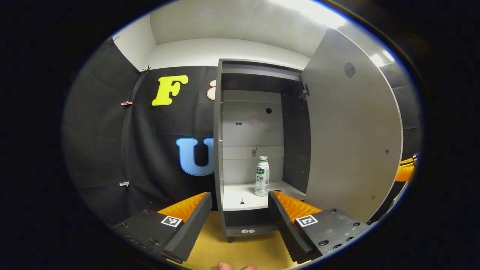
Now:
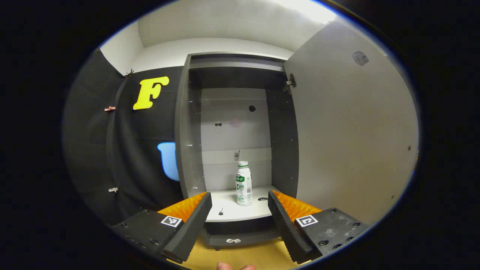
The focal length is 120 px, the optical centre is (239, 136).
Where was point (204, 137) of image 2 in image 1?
[226, 134]
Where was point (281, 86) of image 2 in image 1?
[296, 93]
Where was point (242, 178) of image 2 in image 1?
[262, 171]
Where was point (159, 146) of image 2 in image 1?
[177, 141]
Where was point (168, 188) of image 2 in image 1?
[183, 183]
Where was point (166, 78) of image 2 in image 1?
[185, 76]
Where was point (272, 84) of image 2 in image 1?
[286, 89]
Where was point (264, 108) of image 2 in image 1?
[279, 110]
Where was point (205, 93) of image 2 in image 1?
[227, 95]
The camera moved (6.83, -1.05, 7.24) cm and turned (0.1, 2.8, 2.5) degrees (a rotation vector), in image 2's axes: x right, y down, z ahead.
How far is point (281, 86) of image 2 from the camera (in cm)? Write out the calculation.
Same point in image 1: (296, 93)
Lens distortion: too large to triangulate
Estimated depth: about 44.7 cm
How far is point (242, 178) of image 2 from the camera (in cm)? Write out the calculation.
Same point in image 1: (262, 171)
Lens distortion: too large to triangulate
Estimated depth: about 40.2 cm
